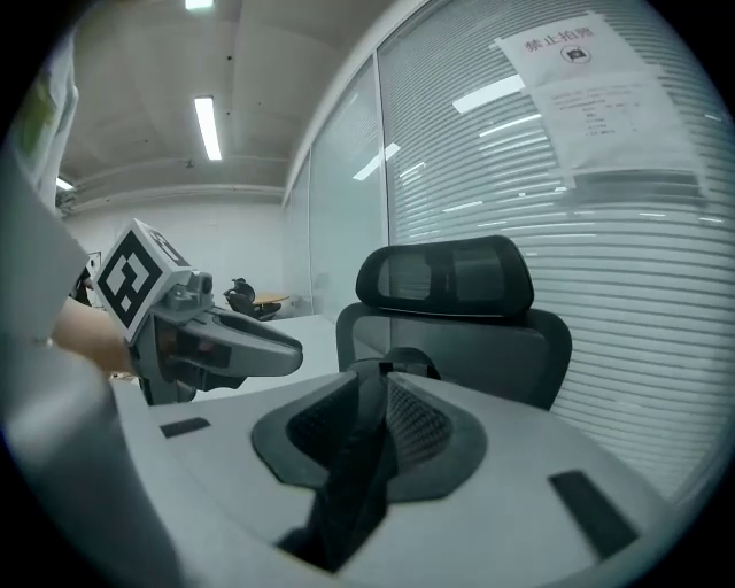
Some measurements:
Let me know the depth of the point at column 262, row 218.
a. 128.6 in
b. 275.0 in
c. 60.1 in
a
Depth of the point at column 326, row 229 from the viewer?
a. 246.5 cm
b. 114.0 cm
b
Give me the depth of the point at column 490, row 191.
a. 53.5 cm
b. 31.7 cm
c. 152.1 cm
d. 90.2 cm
b
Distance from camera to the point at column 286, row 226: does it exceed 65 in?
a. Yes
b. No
a
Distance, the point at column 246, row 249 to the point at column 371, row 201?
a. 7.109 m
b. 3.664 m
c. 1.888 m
b
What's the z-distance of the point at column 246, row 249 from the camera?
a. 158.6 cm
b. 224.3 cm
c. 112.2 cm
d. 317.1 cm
d
